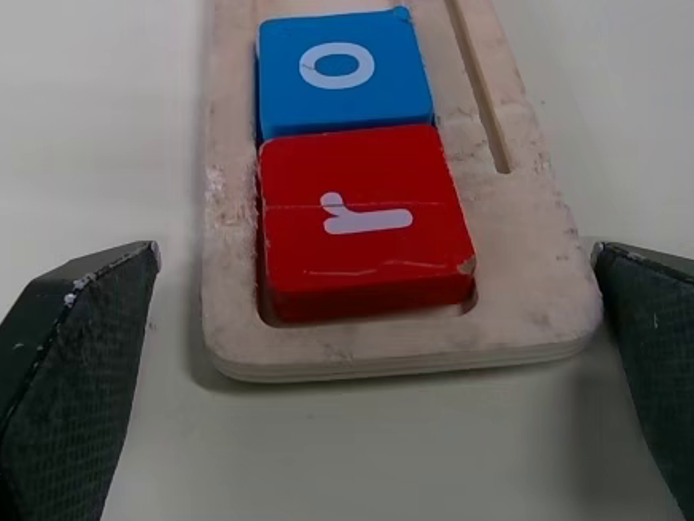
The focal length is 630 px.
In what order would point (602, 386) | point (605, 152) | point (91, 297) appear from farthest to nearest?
point (605, 152) > point (602, 386) > point (91, 297)

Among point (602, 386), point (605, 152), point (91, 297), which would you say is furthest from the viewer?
point (605, 152)

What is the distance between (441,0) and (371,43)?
2.7 centimetres

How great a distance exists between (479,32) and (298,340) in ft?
0.246

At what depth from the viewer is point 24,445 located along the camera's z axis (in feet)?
0.199

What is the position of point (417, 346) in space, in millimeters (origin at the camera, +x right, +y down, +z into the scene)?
(10, 12, 89)

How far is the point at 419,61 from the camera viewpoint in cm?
11.3

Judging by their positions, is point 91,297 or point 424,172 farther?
point 424,172

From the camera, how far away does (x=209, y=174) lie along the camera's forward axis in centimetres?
10.6

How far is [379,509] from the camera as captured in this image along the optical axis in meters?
0.086

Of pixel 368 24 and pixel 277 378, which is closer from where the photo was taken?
pixel 277 378

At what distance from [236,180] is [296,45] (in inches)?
1.20

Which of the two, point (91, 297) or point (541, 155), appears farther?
point (541, 155)

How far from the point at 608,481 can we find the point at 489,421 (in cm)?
1.7

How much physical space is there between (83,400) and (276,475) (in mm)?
29

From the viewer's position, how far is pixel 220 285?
0.094m

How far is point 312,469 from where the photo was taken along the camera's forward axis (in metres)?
0.088

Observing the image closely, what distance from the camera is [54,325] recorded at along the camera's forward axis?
68 mm

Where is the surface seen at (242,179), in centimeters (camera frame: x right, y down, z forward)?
(-1.7, -1.4, 10.5)

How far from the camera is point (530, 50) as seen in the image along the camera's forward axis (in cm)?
13.0

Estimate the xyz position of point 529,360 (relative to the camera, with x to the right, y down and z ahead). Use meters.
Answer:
(0.026, 0.014, 0.094)

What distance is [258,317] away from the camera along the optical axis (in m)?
0.092

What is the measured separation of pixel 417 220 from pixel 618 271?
3.1 centimetres
